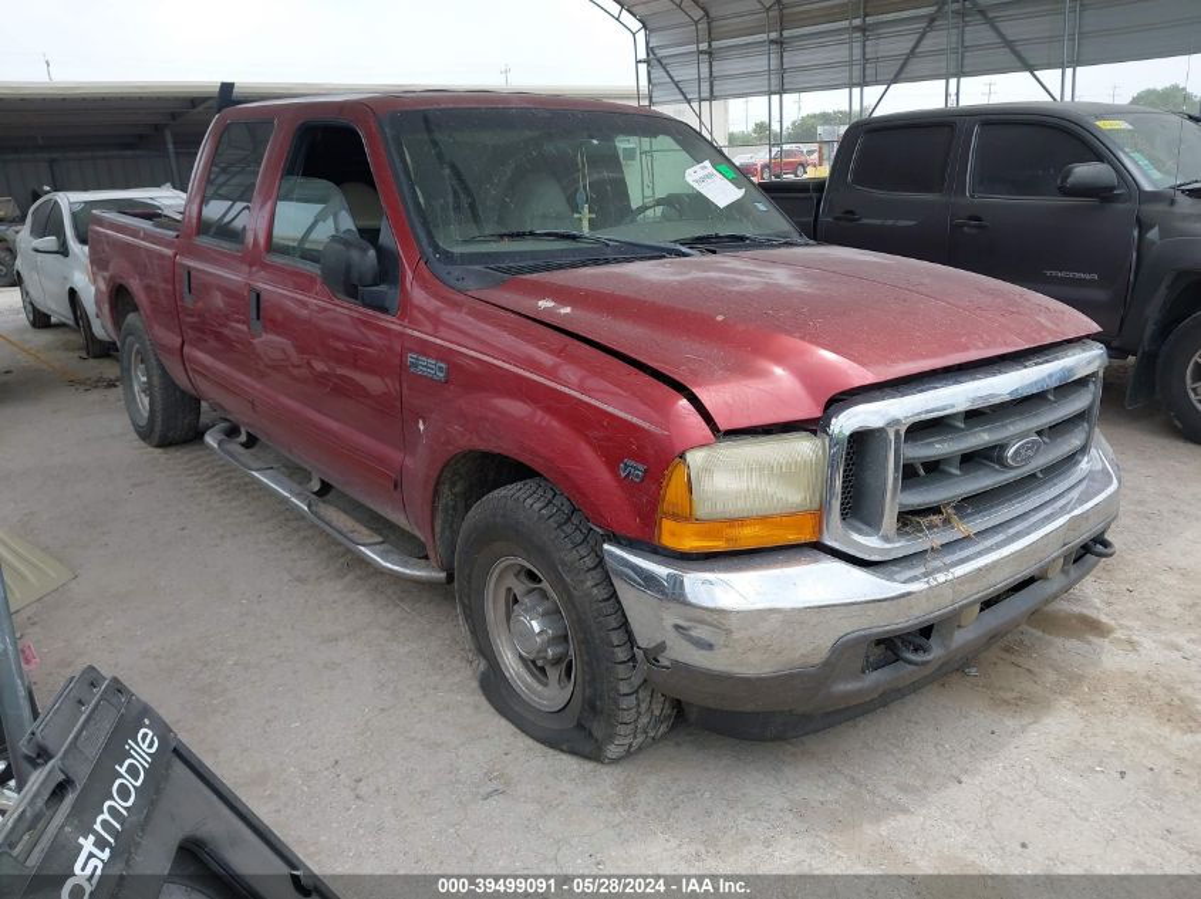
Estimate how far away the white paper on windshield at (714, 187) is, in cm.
405.5
